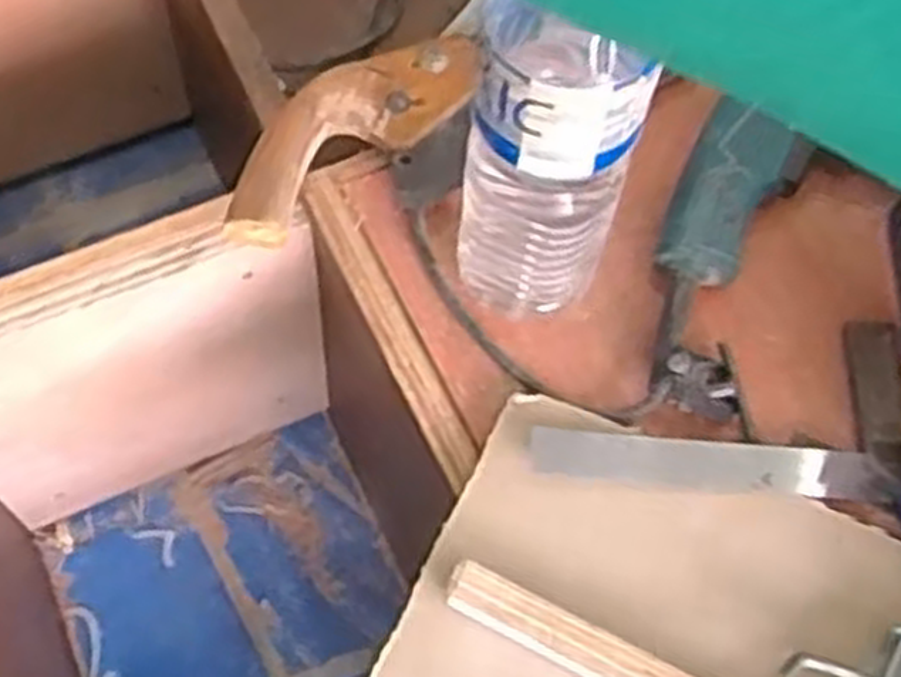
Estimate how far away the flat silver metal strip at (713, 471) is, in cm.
57.9
